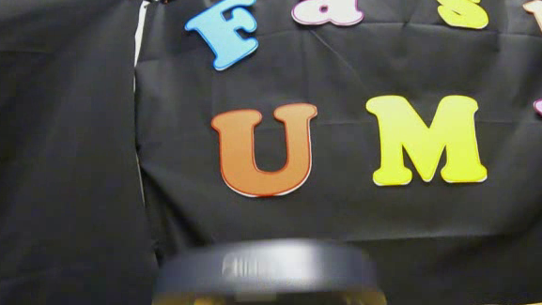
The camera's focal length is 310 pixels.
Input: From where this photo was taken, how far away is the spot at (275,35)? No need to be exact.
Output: 90 cm
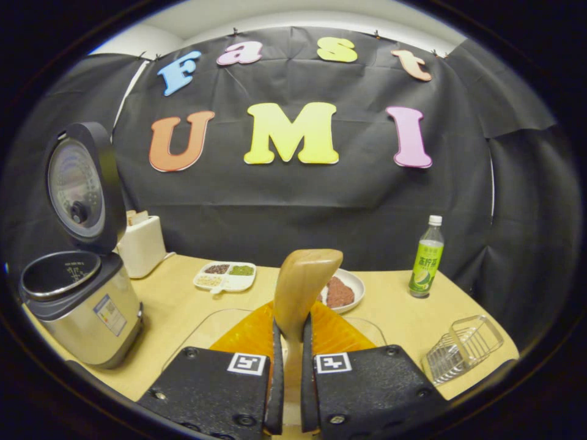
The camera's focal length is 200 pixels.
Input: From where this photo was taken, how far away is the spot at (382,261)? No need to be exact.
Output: 68 cm
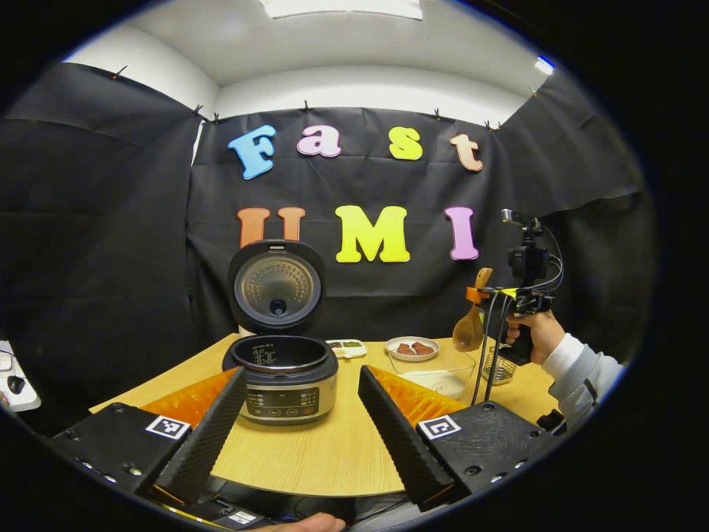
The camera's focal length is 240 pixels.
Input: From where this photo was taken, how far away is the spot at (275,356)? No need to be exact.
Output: 49 cm
